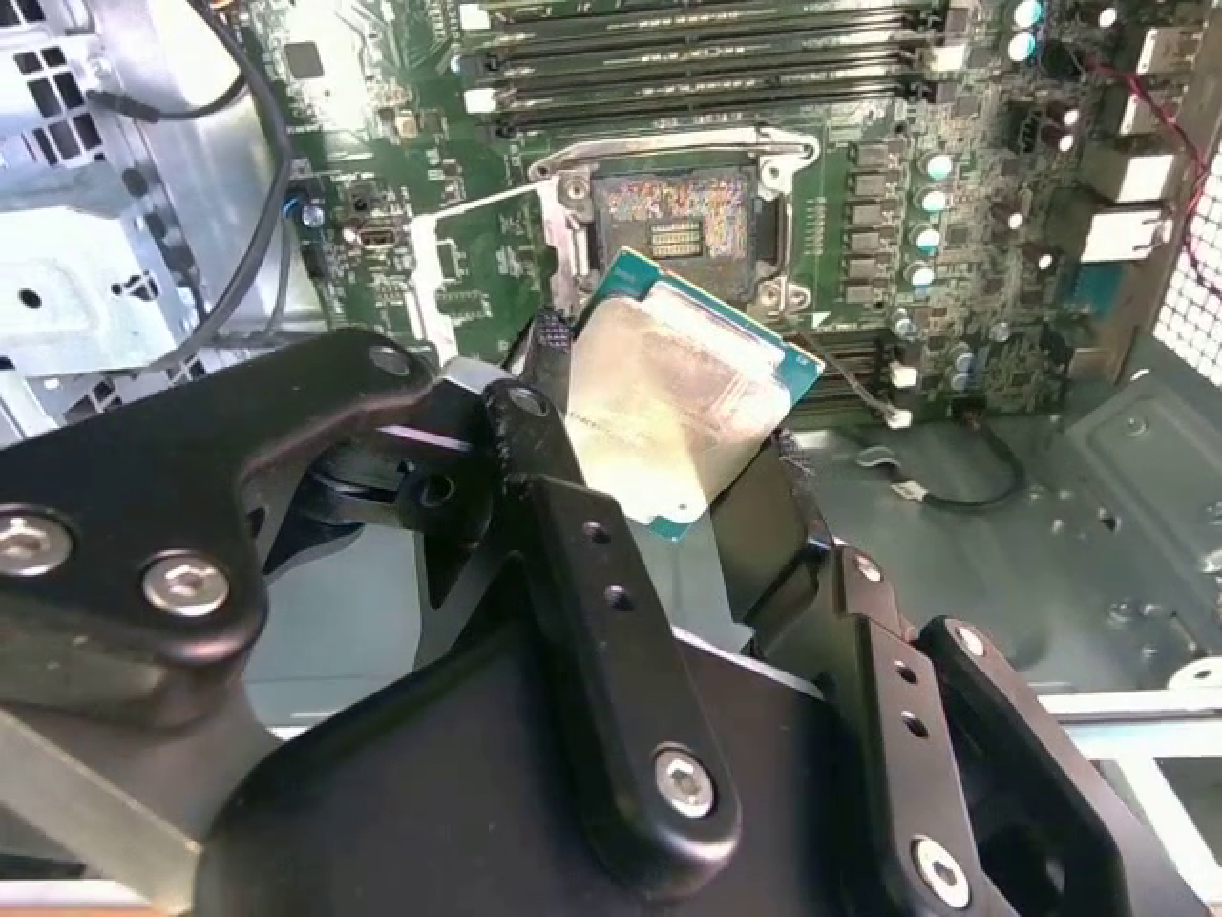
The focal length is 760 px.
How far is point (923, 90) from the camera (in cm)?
24.1
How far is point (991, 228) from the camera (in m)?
0.279
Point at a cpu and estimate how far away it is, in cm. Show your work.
Pixel: (678, 394)
Endpoints: (572, 347), (754, 455)
Apparent size = √((754 − 572)² + (455 − 347)²) = 212 px
True size ≈ 4.2 cm
Distance from the camera = focal length × true size ÷ apparent size = 760 × 4.2 ÷ 212 = 15.1 cm
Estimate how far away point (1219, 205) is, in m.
0.228
